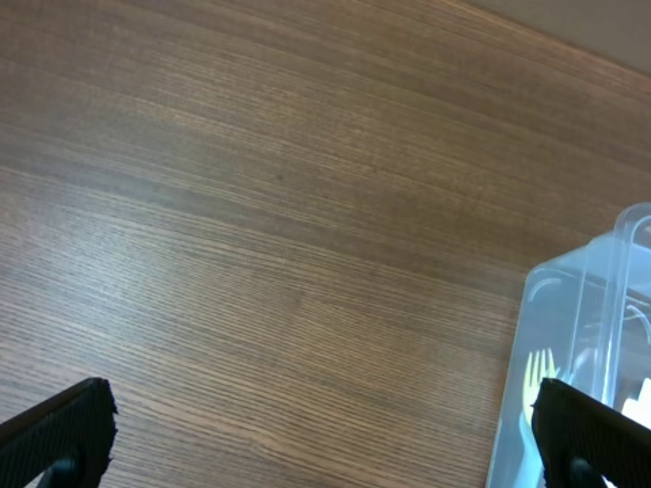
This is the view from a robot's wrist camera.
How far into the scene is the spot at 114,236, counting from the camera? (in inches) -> 11 in.
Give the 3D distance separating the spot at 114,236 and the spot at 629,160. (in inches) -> 15 in.
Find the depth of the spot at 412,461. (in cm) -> 27 cm.
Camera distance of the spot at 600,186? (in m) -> 0.34 m.
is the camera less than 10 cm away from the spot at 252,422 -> No.
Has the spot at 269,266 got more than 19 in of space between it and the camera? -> No.
